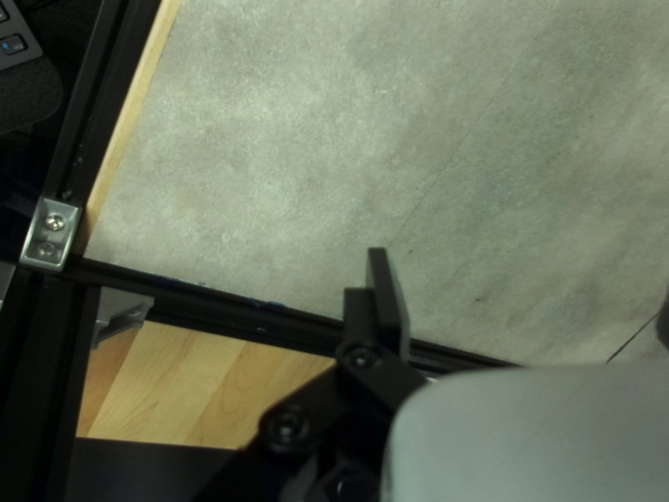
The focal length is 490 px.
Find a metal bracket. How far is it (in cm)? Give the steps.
Pixel: (56, 215)
Edge pixels: (40, 267), (61, 201)
Span in the image = √((61 − 40)² + (267 − 201)²) = 69 px
Physical span ≈ 3.4 cm
Depth = focal length × physical span ÷ span in the image = 490 × 3.4 ÷ 69 = 24.1 cm
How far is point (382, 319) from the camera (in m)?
0.112
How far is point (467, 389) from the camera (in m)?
0.078
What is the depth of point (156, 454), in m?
0.404
